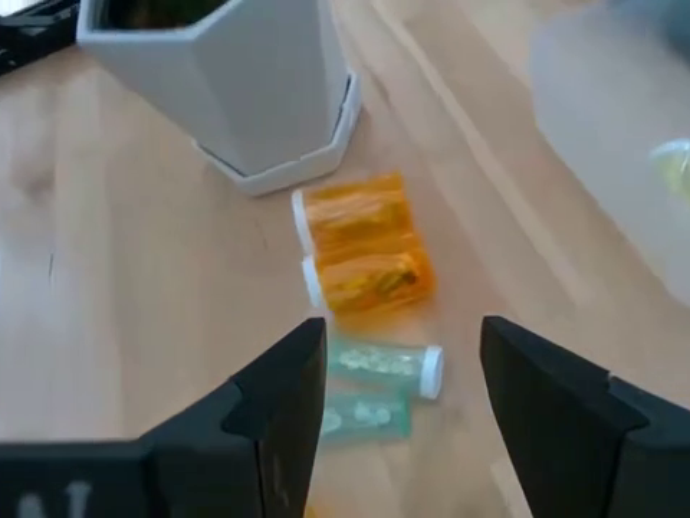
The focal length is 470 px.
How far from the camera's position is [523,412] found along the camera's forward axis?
0.083m

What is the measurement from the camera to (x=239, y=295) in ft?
1.008

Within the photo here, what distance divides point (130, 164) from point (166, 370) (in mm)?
192

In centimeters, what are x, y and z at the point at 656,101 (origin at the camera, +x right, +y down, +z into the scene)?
(20.1, -10.2, 28.8)

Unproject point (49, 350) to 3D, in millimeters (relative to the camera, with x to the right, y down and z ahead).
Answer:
(-202, 63, 327)

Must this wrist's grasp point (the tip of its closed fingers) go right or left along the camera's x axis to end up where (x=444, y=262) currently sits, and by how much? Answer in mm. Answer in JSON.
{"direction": "right", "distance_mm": 44}

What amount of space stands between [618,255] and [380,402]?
0.508 ft

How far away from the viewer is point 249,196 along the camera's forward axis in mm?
345

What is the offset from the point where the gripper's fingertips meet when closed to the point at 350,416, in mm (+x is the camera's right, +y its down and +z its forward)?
(-13, 64, 136)

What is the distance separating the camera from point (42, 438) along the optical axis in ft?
0.971

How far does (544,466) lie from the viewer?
3.01 inches

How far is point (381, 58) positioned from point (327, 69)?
0.114 metres

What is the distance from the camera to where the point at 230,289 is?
1.021ft

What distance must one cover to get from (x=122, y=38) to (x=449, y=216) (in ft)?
0.660

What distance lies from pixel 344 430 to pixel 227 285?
12.6 cm

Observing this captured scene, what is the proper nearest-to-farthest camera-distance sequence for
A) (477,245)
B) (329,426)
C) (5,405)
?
1. (329,426)
2. (477,245)
3. (5,405)

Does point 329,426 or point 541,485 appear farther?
point 329,426

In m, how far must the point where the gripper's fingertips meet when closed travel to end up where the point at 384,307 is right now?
0.161

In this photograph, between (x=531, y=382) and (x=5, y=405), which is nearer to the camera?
(x=531, y=382)

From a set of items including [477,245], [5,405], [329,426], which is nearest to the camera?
[329,426]

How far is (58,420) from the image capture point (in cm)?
29.9

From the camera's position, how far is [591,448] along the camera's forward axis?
0.063 metres

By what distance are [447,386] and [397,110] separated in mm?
207

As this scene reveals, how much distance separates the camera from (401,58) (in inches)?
14.66

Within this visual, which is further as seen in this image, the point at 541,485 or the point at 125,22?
the point at 125,22

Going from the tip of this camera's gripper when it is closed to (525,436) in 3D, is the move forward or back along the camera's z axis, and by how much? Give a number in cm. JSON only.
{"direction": "back", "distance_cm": 2.6}

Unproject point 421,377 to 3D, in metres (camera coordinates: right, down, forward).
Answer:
(0.040, 0.061, 0.237)
